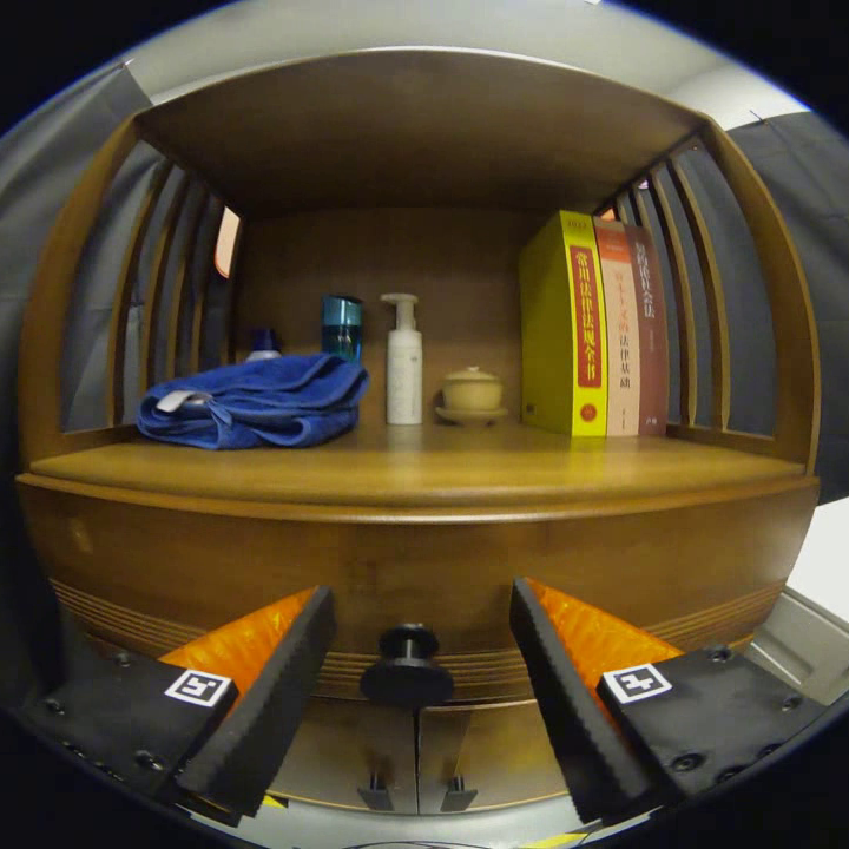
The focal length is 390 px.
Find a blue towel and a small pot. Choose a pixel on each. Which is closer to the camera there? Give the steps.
Blue towel: pixel (264, 402), depth ≈ 27.1 cm
Small pot: pixel (474, 387), depth ≈ 43.8 cm
Depths: 27.1 < 43.8
Answer: blue towel
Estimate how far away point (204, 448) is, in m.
0.26
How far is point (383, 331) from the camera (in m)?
0.51
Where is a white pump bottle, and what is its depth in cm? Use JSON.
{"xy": [406, 343], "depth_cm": 46.7}
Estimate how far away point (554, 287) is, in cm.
37.5
